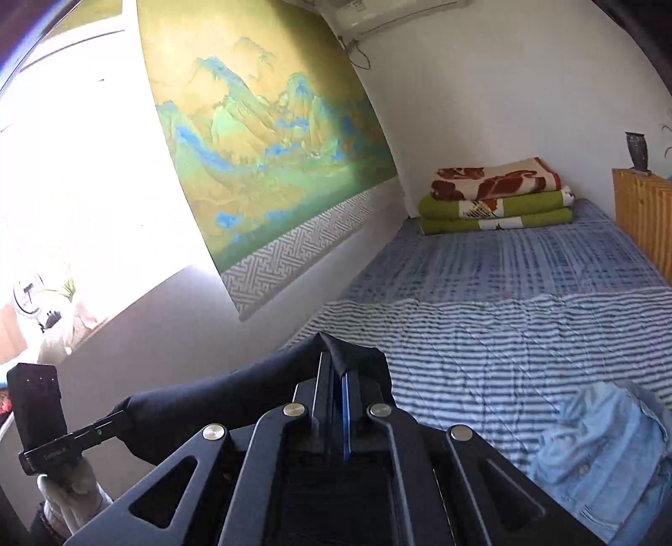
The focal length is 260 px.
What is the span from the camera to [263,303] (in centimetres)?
79.3

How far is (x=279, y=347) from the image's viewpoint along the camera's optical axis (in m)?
0.91

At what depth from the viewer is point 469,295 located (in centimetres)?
75.2

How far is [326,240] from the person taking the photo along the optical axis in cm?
104.5

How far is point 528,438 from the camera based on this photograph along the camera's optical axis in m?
0.29

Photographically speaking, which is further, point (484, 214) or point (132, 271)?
point (484, 214)

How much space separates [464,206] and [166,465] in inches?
55.09

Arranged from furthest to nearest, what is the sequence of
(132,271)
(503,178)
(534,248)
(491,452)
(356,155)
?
(356,155), (503,178), (534,248), (132,271), (491,452)

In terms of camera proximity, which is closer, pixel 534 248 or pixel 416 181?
pixel 534 248

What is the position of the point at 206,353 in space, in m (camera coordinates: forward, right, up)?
(0.688, -0.389, -0.185)

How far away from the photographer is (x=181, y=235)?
0.63 metres

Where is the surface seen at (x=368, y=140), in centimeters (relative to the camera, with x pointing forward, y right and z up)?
(137.8, 19.9, 92.0)

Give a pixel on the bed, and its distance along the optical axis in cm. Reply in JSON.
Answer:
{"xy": [504, 336], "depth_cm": 52.7}

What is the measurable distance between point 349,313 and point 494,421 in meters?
0.64

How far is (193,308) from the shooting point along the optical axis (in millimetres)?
663

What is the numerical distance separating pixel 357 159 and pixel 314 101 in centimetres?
40.2

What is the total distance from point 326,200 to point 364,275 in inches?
15.71

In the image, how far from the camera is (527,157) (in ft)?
3.67
